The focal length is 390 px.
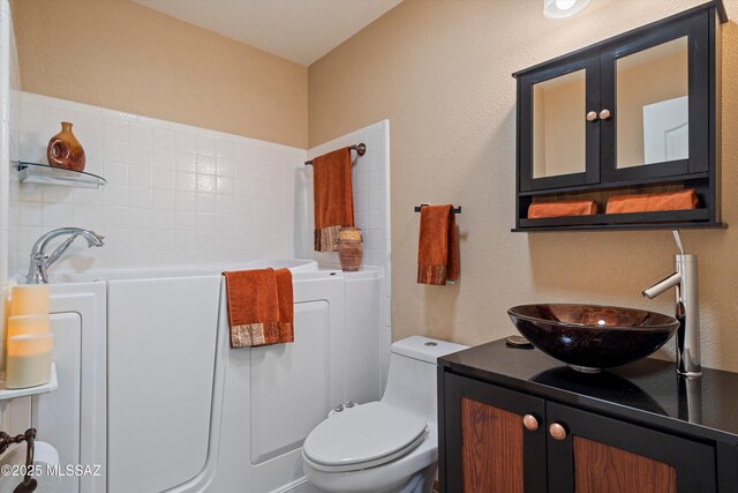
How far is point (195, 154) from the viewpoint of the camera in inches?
95.2

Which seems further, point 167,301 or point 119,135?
point 119,135

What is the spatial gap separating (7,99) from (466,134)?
1653 millimetres

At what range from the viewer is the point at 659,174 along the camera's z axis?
1.18 meters

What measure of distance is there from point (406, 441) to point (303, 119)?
7.77 feet

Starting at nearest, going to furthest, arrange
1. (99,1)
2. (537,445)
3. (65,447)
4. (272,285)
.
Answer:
(537,445)
(65,447)
(272,285)
(99,1)

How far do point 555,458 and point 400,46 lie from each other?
2.08 meters

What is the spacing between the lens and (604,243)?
1364 mm

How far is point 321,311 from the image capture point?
6.57 ft

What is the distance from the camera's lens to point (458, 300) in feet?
6.07

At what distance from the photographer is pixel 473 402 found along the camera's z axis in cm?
116

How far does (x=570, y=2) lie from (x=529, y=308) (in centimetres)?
108

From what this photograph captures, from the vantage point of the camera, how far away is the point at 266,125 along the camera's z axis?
108 inches

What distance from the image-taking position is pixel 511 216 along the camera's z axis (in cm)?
165

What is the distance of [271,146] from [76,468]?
6.82 feet

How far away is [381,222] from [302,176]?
94 centimetres

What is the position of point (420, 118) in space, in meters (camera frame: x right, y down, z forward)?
(0.27, -0.68, 2.06)

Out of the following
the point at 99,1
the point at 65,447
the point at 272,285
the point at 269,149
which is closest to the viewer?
the point at 65,447

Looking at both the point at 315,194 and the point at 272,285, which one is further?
the point at 315,194

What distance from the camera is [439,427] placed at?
125 cm

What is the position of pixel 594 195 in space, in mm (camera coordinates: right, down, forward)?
(804, -181, 1379)

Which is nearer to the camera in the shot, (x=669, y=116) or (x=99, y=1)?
(x=669, y=116)

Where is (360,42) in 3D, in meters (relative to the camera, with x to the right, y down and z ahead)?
(-0.06, -1.30, 2.47)
